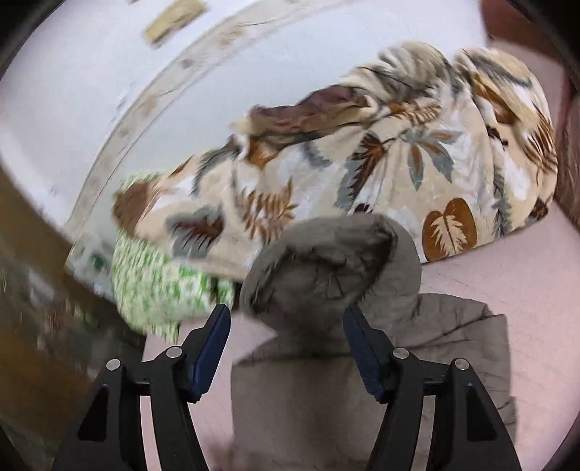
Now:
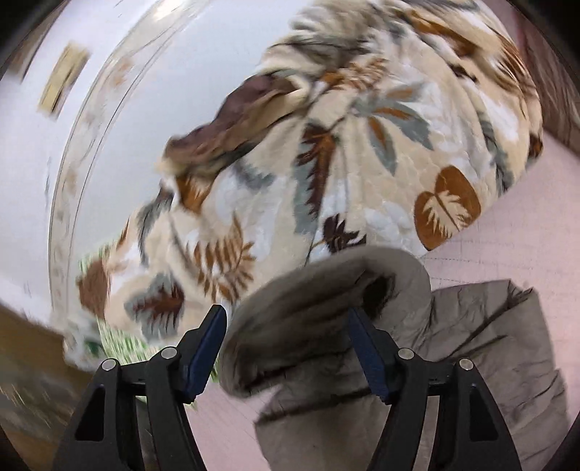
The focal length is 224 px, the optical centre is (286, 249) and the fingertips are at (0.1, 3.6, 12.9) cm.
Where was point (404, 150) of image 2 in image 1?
[430, 176]
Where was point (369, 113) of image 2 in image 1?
[413, 142]
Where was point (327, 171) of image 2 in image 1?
[371, 171]
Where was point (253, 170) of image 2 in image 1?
[317, 152]
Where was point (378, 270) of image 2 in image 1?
[388, 229]
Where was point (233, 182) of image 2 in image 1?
[298, 155]
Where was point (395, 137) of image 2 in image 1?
[426, 164]
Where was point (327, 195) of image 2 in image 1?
[365, 187]
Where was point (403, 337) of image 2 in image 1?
[388, 317]
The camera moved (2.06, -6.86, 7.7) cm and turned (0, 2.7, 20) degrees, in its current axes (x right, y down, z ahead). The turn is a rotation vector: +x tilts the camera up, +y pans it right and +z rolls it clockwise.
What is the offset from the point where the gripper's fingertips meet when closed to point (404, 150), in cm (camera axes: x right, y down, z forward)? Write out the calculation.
In image 1: (430, 176)
Lens distortion: too large to triangulate
Estimated depth ≈ 22.4 cm
Right of the camera ≈ 14.3 cm
Down from the camera ≈ -11.9 cm
Offset = (right, down, depth) - fingertips = (14.3, -11.9, 22.4) - (0.1, 3.6, 12.9) = (14.2, -15.5, 9.5) cm
Between the fingers? no
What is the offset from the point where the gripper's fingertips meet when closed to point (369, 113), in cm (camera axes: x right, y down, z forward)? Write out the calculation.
In image 1: (413, 142)
Lens distortion: too large to triangulate
Estimated depth ≈ 23.2 cm
Right of the camera ≈ 10.5 cm
Down from the camera ≈ -17.3 cm
Offset = (right, down, depth) - fingertips = (10.5, -17.3, 23.2) - (0.1, 3.6, 12.9) = (10.4, -20.9, 10.3) cm
Between the fingers? no
